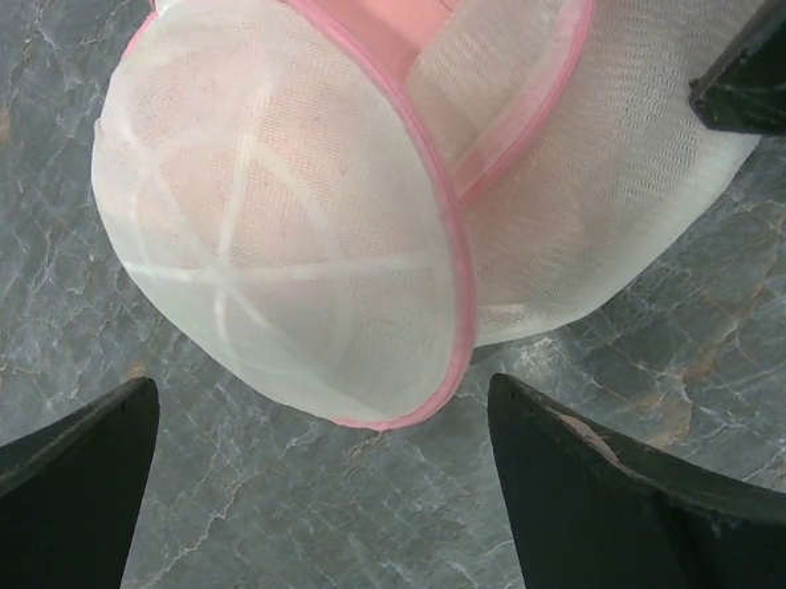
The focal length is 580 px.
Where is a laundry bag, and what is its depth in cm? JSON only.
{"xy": [398, 173], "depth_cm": 14.2}
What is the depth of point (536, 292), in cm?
16.7
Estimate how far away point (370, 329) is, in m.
0.169
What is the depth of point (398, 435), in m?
0.224
